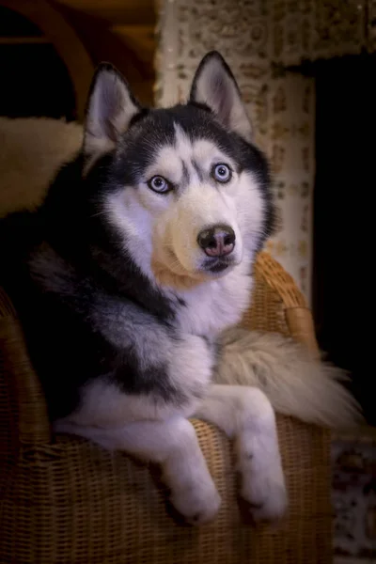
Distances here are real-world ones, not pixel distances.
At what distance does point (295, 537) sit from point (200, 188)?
2.30ft

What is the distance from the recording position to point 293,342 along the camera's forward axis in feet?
4.48

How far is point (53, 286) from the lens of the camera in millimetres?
1093

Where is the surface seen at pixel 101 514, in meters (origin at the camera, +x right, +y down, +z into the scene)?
(-0.14, 0.37, 1.00)

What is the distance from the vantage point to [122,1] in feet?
7.32

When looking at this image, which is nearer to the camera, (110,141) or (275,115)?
(110,141)

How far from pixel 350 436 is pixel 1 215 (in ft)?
3.90

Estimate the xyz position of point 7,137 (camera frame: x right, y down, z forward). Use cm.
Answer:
(-45, -36, 155)

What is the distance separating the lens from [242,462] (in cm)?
108

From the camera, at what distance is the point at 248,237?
3.89 feet

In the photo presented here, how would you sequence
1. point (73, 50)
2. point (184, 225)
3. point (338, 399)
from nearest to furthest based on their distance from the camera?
point (184, 225) → point (338, 399) → point (73, 50)

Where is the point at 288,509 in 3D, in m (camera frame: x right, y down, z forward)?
(0.18, 0.41, 1.14)

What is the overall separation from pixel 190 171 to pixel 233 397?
0.41 meters

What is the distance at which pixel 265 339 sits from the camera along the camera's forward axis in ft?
4.45

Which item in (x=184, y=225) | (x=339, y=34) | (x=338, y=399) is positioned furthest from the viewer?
(x=339, y=34)

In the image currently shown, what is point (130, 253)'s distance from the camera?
1086 millimetres

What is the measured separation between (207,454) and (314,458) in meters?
0.28

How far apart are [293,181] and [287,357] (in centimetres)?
88

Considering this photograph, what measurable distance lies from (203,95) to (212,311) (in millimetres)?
409

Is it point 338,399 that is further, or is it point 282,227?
point 282,227

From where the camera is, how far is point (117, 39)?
99.3 inches

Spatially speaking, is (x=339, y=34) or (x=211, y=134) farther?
(x=339, y=34)

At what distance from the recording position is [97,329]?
1.06m
